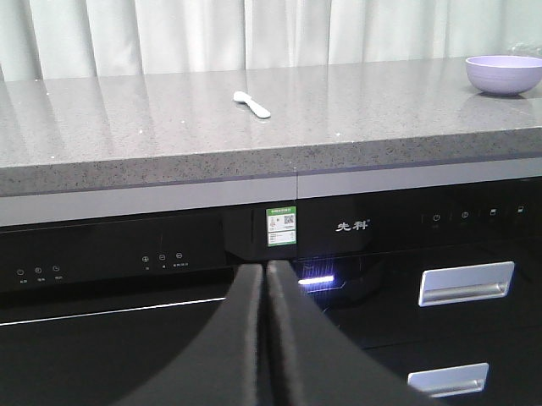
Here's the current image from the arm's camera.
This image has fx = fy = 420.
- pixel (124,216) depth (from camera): 58.7 centimeters
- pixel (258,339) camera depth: 8.7 centimeters
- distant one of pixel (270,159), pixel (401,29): pixel (401,29)
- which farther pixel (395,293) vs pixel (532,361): pixel (532,361)
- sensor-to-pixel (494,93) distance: 75.8 centimeters
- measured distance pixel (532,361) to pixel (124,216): 81.7 centimeters
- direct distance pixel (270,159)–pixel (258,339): 48.5 centimeters
